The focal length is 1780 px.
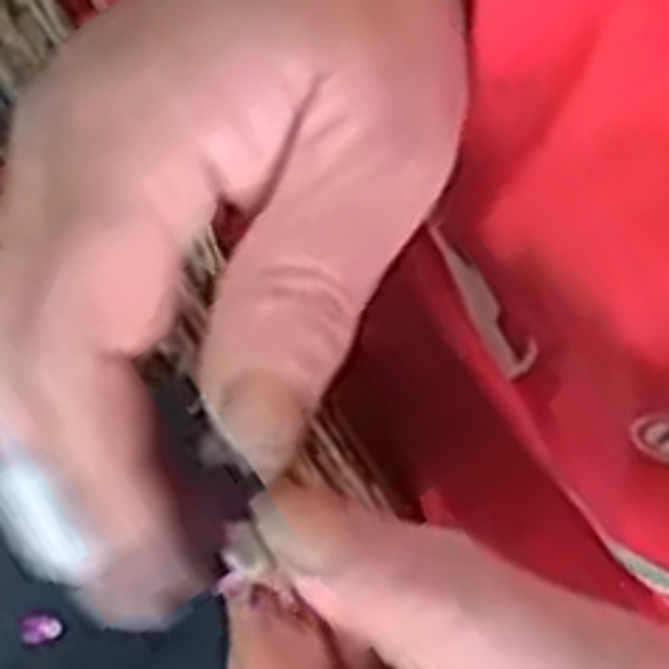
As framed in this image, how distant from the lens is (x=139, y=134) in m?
0.28

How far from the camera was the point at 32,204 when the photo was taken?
0.943ft

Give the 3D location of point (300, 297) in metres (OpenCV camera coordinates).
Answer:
(-0.006, -0.006, 0.289)

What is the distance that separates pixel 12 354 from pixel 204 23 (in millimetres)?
63

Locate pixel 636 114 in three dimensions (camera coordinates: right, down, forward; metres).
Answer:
(0.049, -0.036, 0.294)

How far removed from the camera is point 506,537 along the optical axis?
1.495 ft

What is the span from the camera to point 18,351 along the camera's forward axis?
0.29m

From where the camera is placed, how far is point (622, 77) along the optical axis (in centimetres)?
29.4

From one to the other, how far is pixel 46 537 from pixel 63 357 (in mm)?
39

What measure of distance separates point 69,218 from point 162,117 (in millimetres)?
22

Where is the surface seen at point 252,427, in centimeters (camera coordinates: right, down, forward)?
(-1.3, 1.5, 28.0)

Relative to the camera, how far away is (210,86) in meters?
0.28

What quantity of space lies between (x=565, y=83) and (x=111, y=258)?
0.270ft

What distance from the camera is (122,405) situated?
0.927ft

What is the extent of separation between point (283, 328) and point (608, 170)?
2.32 inches

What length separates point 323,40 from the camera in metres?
0.29

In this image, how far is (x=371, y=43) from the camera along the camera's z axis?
0.29 m

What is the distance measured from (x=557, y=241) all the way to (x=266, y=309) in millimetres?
52
